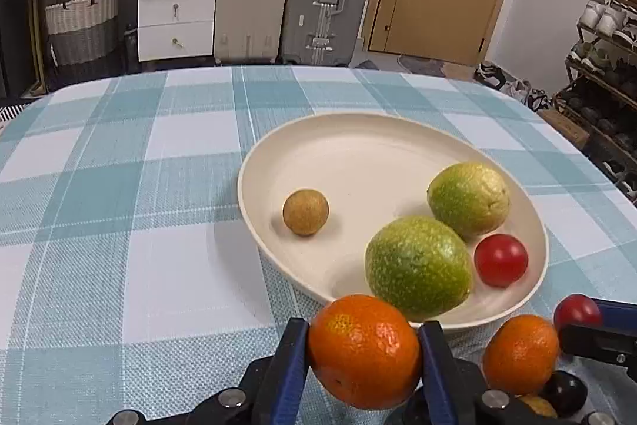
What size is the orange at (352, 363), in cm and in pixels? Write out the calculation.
Physical size ≈ 3.4 cm
Edges: (323, 387), (406, 320)
Size in pixels = sqrt((406 - 323)^2 + (387 - 320)^2) = 107 px
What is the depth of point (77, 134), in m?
0.242
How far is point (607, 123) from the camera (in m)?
1.331
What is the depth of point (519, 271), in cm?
19.3
